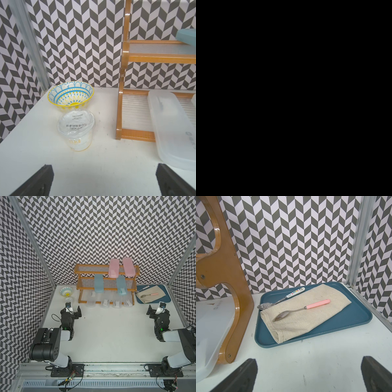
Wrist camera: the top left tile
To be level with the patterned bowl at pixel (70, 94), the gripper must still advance twenty-nine centimetres.
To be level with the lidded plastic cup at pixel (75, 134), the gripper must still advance nine centimetres.
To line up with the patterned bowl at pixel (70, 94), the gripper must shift left.
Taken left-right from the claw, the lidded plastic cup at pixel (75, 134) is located four centimetres to the left.
